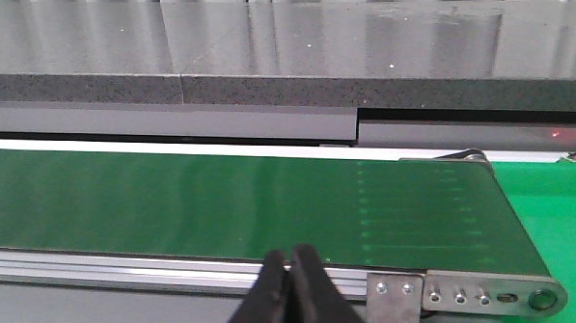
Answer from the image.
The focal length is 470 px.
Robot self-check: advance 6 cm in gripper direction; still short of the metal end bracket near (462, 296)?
yes
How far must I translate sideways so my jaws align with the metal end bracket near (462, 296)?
right 10.1 cm
